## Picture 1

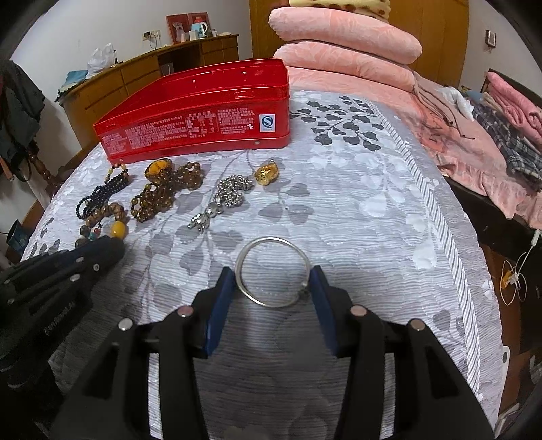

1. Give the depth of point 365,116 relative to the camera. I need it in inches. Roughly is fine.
That's 11 inches.
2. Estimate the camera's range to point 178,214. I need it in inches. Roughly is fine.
It's roughly 6 inches from the lens.
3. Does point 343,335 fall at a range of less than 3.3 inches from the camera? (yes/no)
Yes.
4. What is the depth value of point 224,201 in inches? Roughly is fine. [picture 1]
Roughly 6 inches from the viewpoint.
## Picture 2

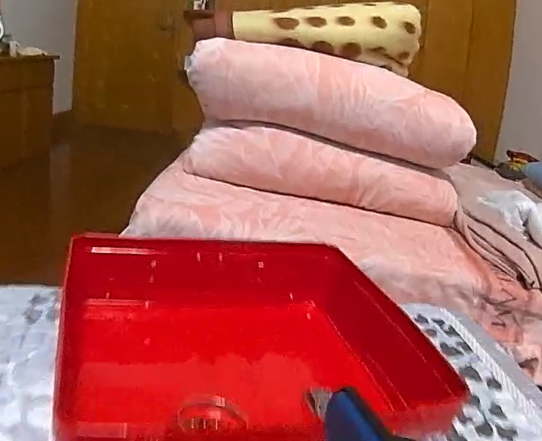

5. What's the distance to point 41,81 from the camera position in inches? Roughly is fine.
I'd estimate 94 inches.
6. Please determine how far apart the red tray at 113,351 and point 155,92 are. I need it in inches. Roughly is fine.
Just about 144 inches.
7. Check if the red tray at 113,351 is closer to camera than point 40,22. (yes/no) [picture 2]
Yes.
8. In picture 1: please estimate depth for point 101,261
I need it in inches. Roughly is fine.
4 inches.
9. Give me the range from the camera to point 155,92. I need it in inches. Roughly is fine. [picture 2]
About 146 inches from the camera.
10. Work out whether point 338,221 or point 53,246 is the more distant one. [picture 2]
I think point 53,246.
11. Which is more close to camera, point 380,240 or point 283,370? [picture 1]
point 283,370
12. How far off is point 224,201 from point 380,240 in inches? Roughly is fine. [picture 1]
About 5 inches, straight-line.
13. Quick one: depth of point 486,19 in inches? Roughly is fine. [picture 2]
About 121 inches from the camera.
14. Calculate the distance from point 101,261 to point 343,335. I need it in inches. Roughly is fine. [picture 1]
Around 6 inches, point to point.
